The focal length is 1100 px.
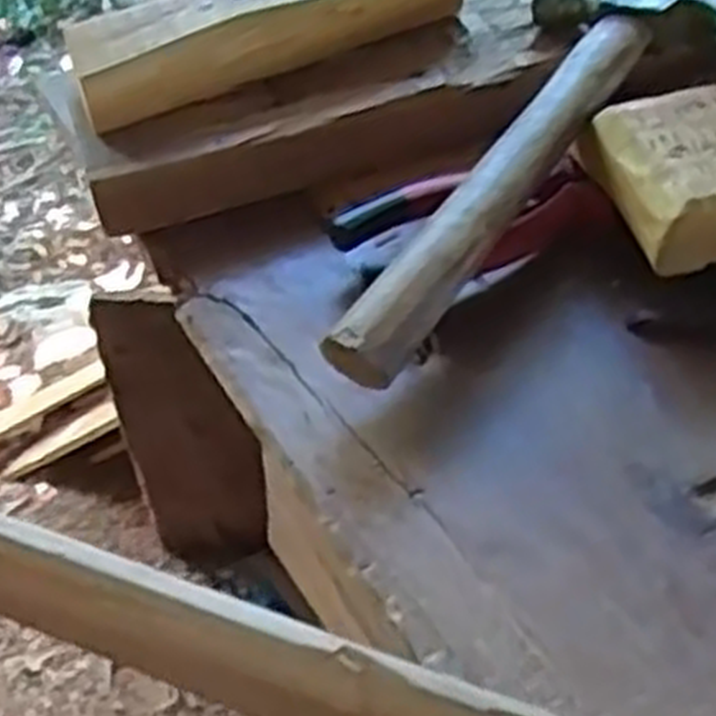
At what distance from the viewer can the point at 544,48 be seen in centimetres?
59.0

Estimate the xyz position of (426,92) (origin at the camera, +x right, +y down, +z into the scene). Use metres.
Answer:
(0.036, -0.140, 0.573)

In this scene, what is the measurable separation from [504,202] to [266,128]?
135mm

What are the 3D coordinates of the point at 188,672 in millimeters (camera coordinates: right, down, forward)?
(-58, 106, 379)

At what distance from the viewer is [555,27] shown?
600 millimetres

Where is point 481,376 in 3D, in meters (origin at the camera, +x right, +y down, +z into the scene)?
(0.054, 0.008, 0.490)

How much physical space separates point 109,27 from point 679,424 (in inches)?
13.49

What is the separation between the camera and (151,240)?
563 millimetres

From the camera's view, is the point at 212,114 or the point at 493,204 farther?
the point at 212,114

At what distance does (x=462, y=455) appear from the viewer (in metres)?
0.459

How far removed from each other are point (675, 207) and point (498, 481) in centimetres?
14.2

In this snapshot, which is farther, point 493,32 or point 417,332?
point 493,32

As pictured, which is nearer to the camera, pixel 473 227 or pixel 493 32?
pixel 473 227

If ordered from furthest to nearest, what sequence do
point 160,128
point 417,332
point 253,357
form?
point 160,128 → point 253,357 → point 417,332

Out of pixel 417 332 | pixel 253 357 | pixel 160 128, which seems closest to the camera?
pixel 417 332

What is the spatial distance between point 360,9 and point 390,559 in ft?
1.002

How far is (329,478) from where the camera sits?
45.8 cm

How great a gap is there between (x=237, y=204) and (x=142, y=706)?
31.57 inches

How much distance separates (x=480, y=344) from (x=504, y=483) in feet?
0.260

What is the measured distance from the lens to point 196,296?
0.533 meters

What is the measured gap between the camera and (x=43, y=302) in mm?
2760

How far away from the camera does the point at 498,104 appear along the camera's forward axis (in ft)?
1.924

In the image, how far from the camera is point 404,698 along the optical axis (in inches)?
13.24
